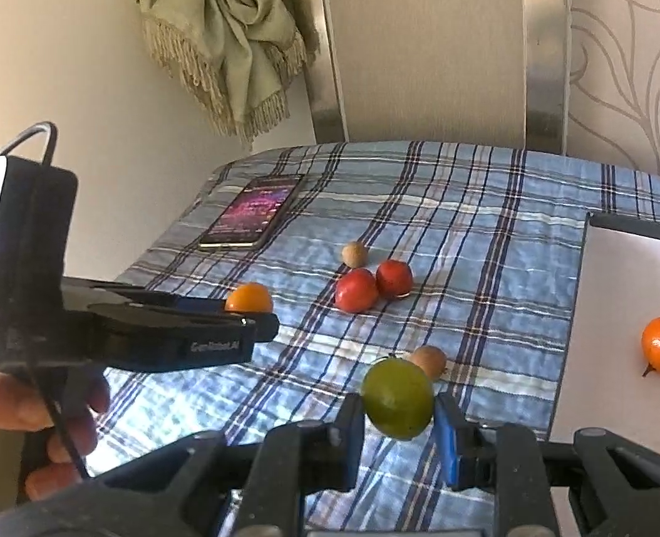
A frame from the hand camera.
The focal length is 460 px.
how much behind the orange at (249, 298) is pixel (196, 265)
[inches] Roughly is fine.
7 inches
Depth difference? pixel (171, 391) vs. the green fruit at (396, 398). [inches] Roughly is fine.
7 inches
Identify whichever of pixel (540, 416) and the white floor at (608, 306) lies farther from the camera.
The white floor at (608, 306)
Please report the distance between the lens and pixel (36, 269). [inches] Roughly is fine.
6 inches
